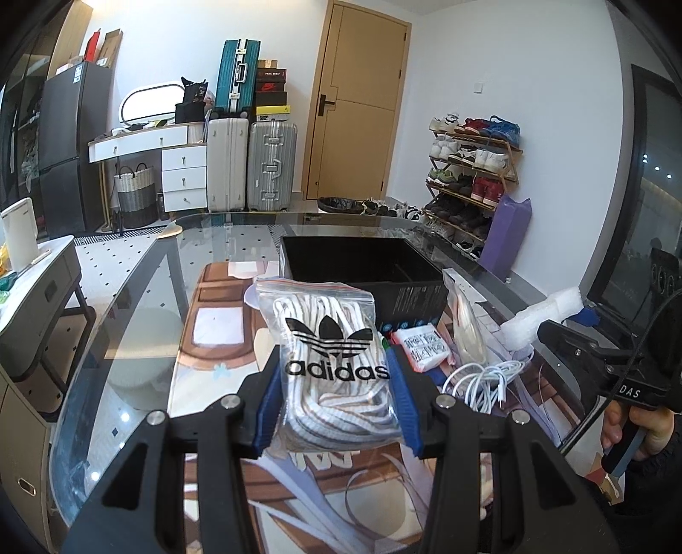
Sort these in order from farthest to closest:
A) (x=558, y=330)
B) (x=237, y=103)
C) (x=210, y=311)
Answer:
(x=237, y=103) > (x=210, y=311) > (x=558, y=330)

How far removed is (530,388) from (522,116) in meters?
1.787

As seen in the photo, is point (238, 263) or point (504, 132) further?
point (504, 132)

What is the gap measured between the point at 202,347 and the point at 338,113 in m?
2.471

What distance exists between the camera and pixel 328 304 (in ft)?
0.477

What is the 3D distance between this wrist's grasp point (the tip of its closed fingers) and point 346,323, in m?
0.015

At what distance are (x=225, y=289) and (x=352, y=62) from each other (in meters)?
2.559

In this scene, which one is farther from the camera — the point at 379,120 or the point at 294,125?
the point at 379,120

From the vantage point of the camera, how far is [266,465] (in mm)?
148

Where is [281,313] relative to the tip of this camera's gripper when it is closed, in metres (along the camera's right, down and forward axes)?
(-0.030, -0.019, 0.001)

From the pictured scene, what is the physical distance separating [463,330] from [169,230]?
57.9cm

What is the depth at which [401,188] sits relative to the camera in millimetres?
2491

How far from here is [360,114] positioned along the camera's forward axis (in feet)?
7.038

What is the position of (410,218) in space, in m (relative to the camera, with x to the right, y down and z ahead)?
(0.593, -0.543, 2.082)

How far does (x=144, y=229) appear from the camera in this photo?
1.526m

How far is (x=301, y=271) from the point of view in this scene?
1.094 ft

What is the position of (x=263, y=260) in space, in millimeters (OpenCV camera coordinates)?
(-125, -38, 417)

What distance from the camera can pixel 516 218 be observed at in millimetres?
1217

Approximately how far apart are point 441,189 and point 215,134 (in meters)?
1.633

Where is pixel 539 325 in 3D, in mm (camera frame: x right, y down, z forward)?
(157, 33, 160)

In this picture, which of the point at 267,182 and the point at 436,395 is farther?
the point at 267,182

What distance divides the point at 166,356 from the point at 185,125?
1827mm

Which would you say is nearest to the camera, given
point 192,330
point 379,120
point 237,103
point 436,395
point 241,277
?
point 436,395

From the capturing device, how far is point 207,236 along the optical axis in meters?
0.479

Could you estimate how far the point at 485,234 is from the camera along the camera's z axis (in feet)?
4.735

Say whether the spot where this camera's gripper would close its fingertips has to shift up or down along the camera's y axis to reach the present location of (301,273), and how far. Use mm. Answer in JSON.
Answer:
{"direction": "up", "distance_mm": 48}

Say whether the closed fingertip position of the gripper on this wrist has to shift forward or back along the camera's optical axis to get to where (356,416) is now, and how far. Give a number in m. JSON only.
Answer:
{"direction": "back", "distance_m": 0.037}
